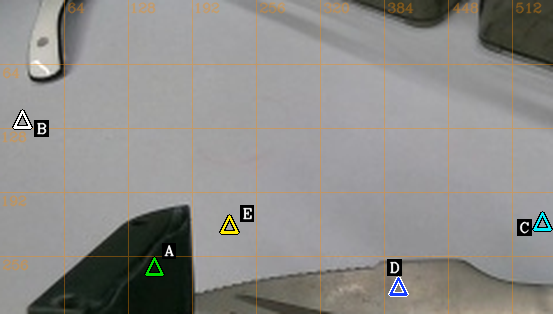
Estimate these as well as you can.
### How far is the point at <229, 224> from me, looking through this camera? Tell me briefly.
It's 176 mm away.

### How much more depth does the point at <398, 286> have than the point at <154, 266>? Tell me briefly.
The gap is 66 mm.

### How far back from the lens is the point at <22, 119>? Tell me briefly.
The point at <22, 119> sits about 249 mm away.

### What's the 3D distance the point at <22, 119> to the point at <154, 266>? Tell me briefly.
Just about 201 mm.

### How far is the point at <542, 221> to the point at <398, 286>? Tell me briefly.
It's about 50 mm.

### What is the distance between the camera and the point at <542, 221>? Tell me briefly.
Roughly 147 mm from the viewpoint.

